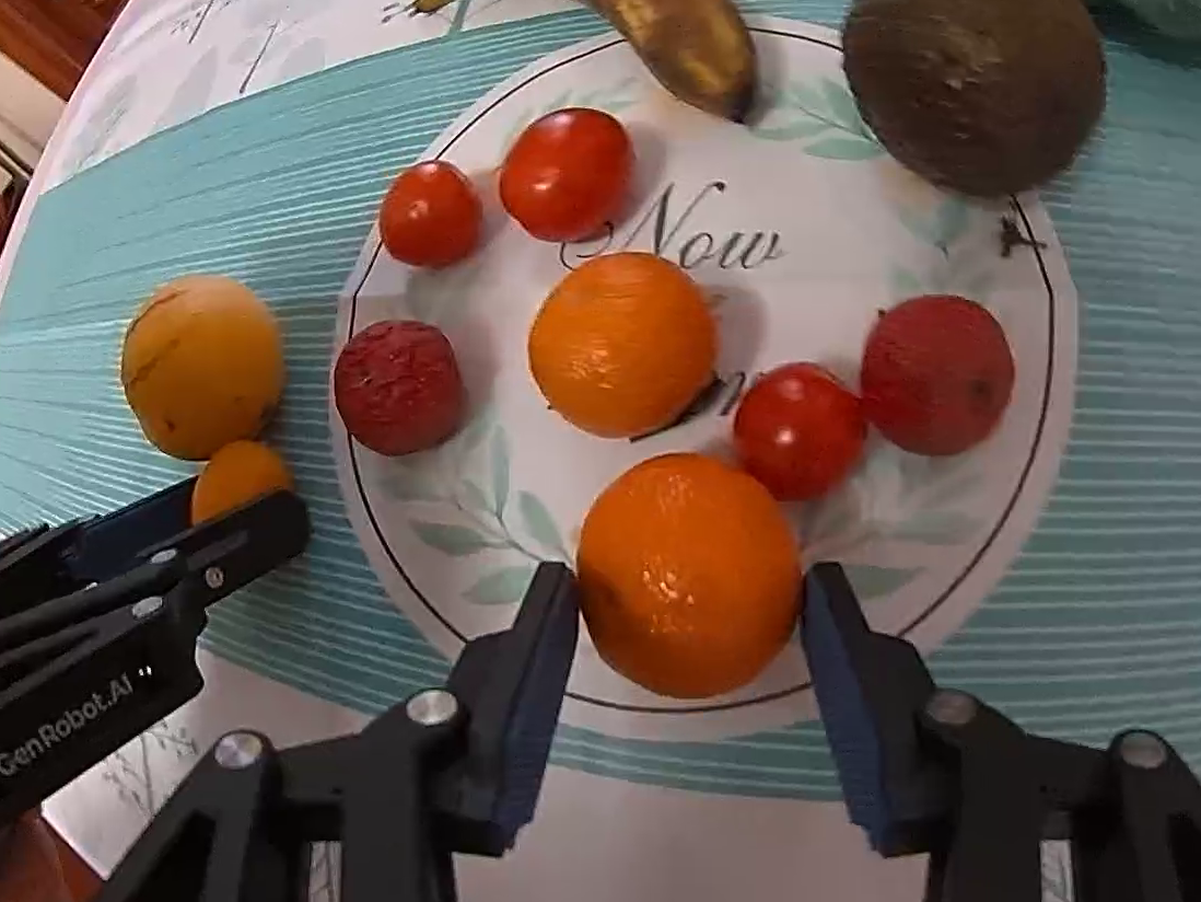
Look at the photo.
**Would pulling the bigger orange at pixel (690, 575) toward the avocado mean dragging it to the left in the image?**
no

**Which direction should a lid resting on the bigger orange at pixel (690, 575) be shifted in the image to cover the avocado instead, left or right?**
right

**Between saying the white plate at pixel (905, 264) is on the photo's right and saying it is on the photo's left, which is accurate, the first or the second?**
the first

